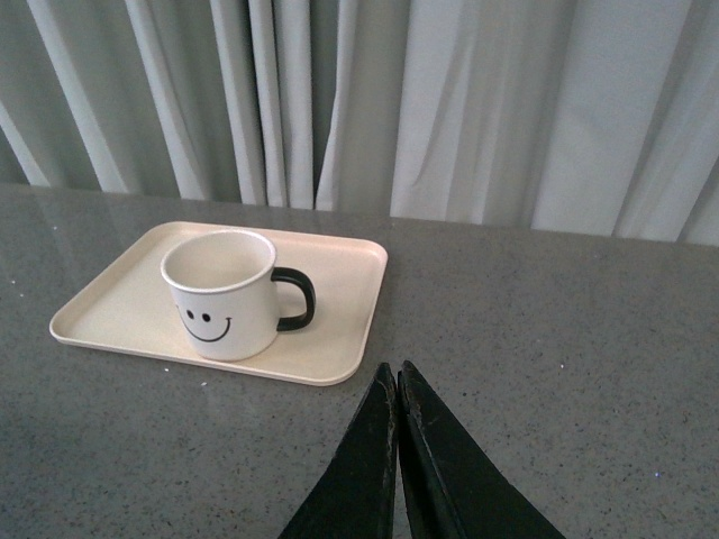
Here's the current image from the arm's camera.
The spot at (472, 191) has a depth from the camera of 22.9 in.
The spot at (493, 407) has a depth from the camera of 14.2 in.
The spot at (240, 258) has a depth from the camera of 16.6 in.
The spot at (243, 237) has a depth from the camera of 16.2 in.
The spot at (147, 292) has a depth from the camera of 19.0 in.
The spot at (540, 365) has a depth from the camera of 15.6 in.
